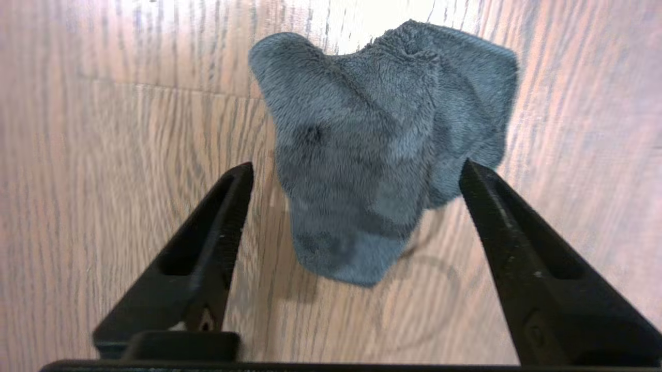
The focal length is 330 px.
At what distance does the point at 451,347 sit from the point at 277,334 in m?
0.14

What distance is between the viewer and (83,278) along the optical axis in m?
0.26

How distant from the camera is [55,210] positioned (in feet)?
0.81

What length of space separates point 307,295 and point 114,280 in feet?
0.50

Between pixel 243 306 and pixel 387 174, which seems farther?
pixel 243 306

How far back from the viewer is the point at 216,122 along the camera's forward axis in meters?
0.23

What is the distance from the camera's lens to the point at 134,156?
9.21 inches

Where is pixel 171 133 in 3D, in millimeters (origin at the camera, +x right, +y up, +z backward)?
(-110, 36, -229)

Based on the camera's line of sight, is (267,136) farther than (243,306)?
No

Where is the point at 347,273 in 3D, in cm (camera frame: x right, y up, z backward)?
(1.1, -6.1, -23.1)

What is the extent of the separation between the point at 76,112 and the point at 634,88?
37.4 centimetres

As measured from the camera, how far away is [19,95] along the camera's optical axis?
226 mm

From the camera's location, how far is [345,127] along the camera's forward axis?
0.554 feet

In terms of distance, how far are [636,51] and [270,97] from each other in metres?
0.23

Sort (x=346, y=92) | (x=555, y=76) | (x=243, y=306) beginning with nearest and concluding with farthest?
(x=346, y=92) → (x=555, y=76) → (x=243, y=306)

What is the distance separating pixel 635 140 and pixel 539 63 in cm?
8.9

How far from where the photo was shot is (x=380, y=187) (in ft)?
0.62

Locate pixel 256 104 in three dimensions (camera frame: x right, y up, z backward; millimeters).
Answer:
(-51, 54, -222)

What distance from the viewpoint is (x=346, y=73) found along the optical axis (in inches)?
6.69

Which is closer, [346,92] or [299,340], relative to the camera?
[346,92]

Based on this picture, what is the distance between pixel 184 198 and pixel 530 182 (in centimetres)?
24.8

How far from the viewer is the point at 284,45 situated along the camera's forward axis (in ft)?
0.55

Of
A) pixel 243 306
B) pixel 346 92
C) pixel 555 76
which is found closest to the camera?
pixel 346 92
